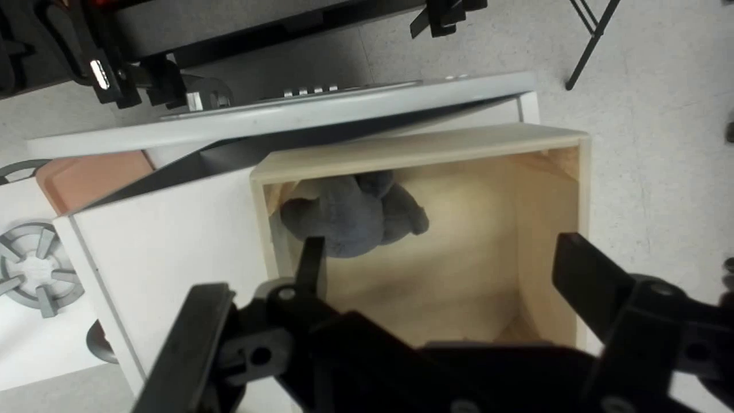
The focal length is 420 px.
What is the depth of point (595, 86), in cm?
101.1
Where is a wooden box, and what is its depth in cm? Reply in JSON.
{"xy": [455, 284], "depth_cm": 23.7}
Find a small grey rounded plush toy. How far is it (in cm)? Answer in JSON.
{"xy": [365, 213], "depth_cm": 17.5}
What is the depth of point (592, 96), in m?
1.02
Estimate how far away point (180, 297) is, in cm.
23.4
